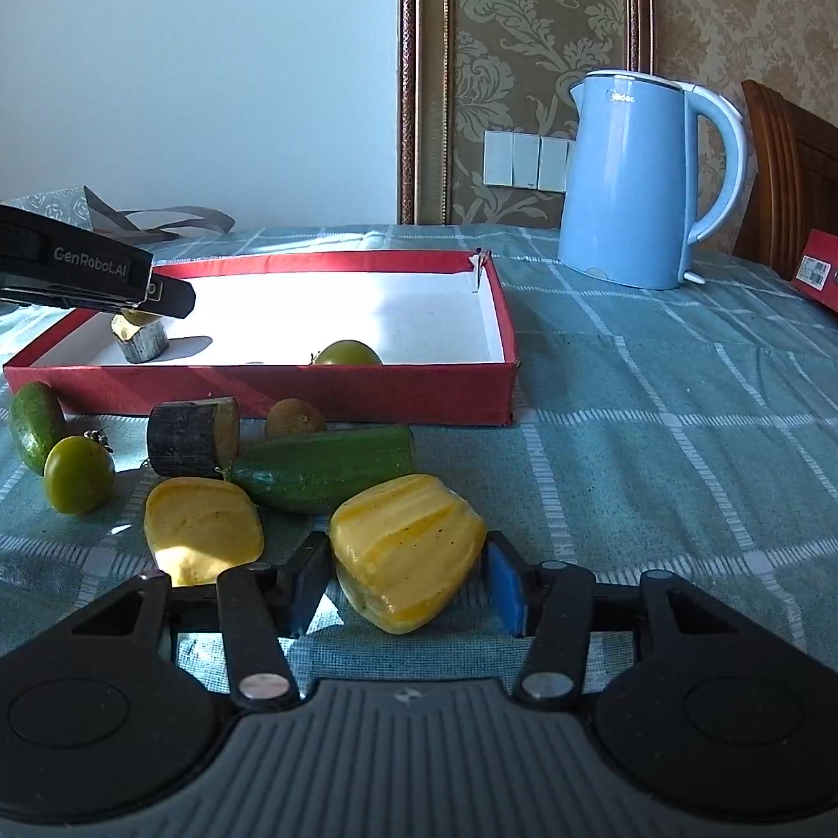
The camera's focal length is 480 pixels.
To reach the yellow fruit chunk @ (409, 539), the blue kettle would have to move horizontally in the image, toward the left.
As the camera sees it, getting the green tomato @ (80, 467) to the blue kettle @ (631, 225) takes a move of 14 in to the right, 9 in up and 10 in forward.
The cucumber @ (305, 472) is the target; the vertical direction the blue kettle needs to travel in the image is down.
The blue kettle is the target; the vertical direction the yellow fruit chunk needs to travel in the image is up.
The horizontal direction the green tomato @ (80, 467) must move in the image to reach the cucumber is right.
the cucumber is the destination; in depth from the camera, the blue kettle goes closer
